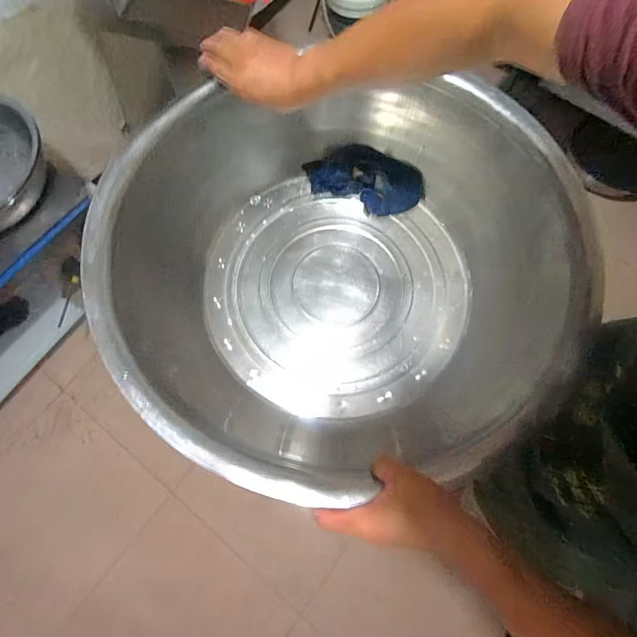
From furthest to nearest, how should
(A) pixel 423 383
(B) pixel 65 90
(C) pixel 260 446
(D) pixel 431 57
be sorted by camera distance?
(B) pixel 65 90
(A) pixel 423 383
(C) pixel 260 446
(D) pixel 431 57

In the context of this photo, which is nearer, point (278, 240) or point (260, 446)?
point (260, 446)

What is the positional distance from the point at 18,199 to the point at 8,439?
0.89m

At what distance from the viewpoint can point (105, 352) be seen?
1.321 feet

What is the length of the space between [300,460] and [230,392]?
147 mm

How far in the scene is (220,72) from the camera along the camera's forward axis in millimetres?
496

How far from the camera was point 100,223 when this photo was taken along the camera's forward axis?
0.46 m

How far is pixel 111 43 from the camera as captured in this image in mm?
1321

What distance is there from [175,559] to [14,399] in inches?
33.03

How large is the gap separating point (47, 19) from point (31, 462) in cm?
153.7

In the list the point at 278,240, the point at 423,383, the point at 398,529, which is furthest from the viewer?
the point at 278,240

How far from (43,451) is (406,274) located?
4.887ft

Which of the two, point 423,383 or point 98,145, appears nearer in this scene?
point 423,383

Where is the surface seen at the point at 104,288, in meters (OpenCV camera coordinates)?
(-0.250, -0.035, 0.434)

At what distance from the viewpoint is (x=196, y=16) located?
78.6 centimetres

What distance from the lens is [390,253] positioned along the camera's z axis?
2.127 feet

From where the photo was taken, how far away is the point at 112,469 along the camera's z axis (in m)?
1.37

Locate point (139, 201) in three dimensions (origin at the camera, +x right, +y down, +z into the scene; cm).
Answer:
(-28.5, -18.6, 59.3)

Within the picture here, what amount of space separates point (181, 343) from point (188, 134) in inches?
13.32

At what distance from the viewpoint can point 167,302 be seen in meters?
0.59

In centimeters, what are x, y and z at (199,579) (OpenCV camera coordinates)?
(-39.9, 87.3, 124.3)

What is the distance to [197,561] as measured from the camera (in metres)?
1.26

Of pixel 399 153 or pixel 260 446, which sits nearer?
pixel 260 446
